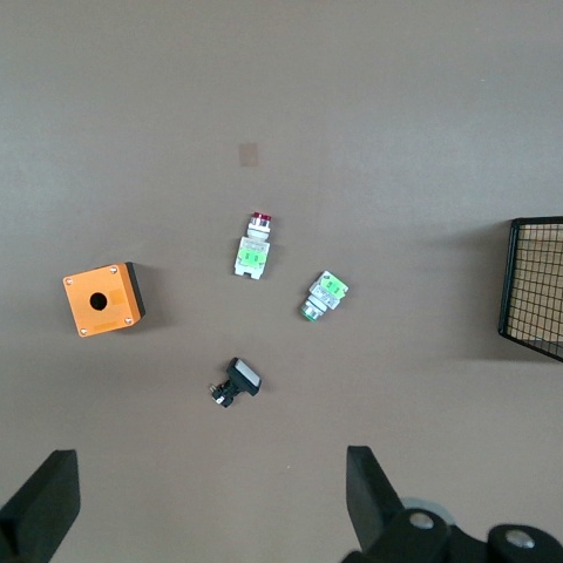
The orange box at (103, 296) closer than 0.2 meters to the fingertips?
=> No.
